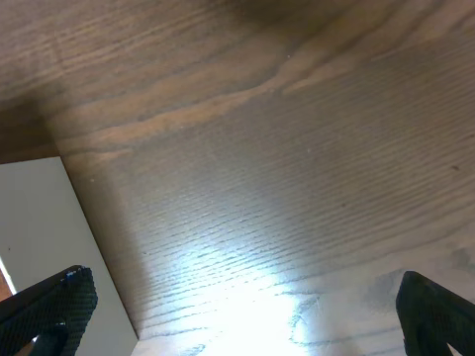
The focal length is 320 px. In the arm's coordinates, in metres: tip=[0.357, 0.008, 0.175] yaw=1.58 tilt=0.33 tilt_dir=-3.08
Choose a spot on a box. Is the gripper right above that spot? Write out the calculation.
Box: at (19, 193)
Where the gripper would land: (246, 196)
Error right in the picture ≈ -0.152 m
Error up in the picture ≈ 0.011 m
Picture right, in the arm's axes = (cos(yaw), sin(yaw)) = (cos(1.58), sin(1.58)) = (-0.009, 1.000)
Picture up, in the arm's axes = (-sin(yaw), cos(yaw)) = (-1.000, -0.009)
Move = error right · picture right + error up · picture up = -0.152 · (-0.009, 1.000) + 0.011 · (-1.000, -0.009) = (-0.010, -0.152) m
Target = tip + move = (0.357, 0.008) + (-0.010, -0.152) = (0.347, -0.144) m
Distance to move = √((-0.010)² + (-0.152)²) = 0.152 m
Lined up (within 0.02 m)? 0.152 ≥ 0.02, so no
